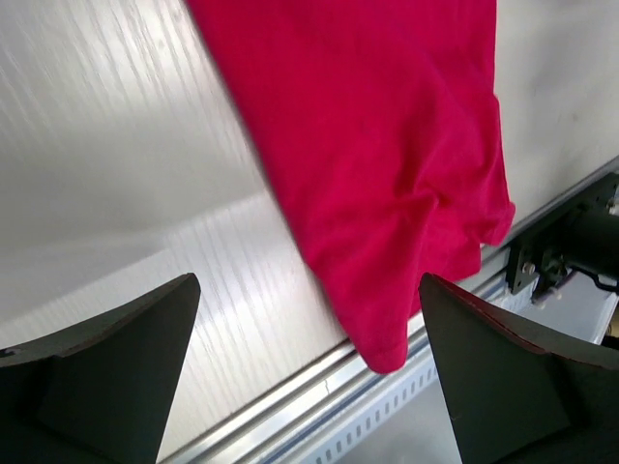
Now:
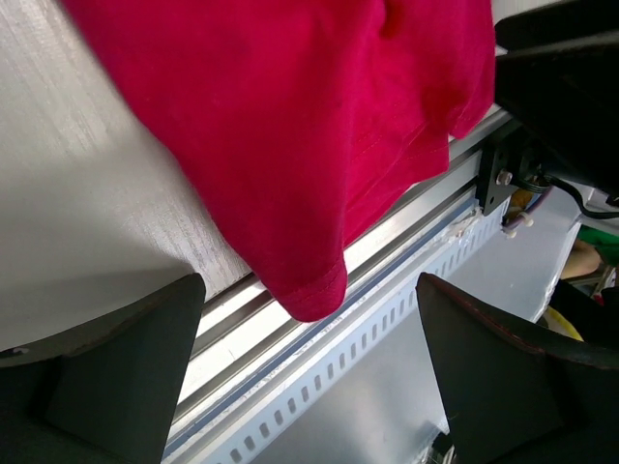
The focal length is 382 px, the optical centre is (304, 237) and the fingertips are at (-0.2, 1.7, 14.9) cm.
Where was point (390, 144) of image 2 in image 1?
[440, 260]
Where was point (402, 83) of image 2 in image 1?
[450, 226]
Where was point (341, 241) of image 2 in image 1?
[406, 312]
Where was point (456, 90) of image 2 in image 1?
[489, 221]
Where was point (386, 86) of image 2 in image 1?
[438, 230]
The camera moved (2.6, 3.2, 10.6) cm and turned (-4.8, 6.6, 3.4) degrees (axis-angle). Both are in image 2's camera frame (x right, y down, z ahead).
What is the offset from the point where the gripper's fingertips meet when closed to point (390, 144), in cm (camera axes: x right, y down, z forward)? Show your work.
Match in image 1: (440, 260)
Lens distortion: small
Without the rotation = (440, 260) rotated by (4.8, -6.6, -3.4) degrees = (392, 221)
Parallax in y = 221 - 144 = 77 px
Pixels from centre = 221 - 237 = -16 px
Depth = (focal length * move down - pixels from centre * move ahead) / parallax = (382 * 3.2 - (-16) * 10.6) / 77 = (1222.4 - (-169.6)) / 77 = 1392 / 77 = 18.1 cm
Right of the camera = (x - centre x) * depth / focal length = (390 - 304) * 18.1 / 382 = 4.1 cm
Down from the camera = (y - centre y) * depth / focal length = (144 - 237) * 18.1 / 382 = -4.4 cm
From the fingertips = (right, down, depth) - fingertips = (4.1, -4.4, 18.1) - (-0.2, 1.7, 14.9) = (4.3, -6.1, 3.2) cm
If I closed now, would that point be between the fingertips? no
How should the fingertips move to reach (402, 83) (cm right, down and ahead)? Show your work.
Match in image 1: (450, 226)
Lens distortion: small
Without the rotation = (450, 226) rotated by (4.8, -6.6, -3.4) degrees = (400, 188)
Parallax in y = 188 - 83 = 105 px
Pixels from centre = 188 - 237 = -49 px
Depth = (focal length * move down - pixels from centre * move ahead) / parallax = (382 * 3.2 - (-49) * 10.6) / 105 = (1222.4 - (-519.4)) / 105 = 1741.8 / 105 = 16.6 cm
Right of the camera = (x - centre x) * depth / focal length = (402 - 304) * 16.6 / 382 = 4.3 cm
Down from the camera = (y - centre y) * depth / focal length = (83 - 237) * 16.6 / 382 = -6.7 cm
From the fingertips = (right, down, depth) - fingertips = (4.3, -6.7, 16.6) - (-0.2, 1.7, 14.9) = (4.5, -8.4, 1.7) cm
If I closed now, would that point be between the fingertips? no
